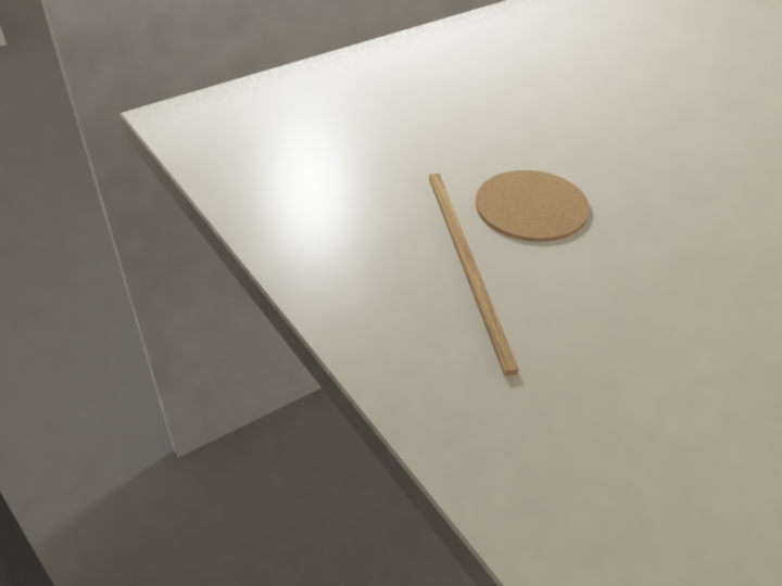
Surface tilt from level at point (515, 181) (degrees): 0 degrees
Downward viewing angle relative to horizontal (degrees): 43 degrees
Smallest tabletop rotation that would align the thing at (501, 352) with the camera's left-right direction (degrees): 79 degrees
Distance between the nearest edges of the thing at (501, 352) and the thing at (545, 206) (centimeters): 2.1 centimeters
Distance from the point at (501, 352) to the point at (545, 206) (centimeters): 18.2 centimeters
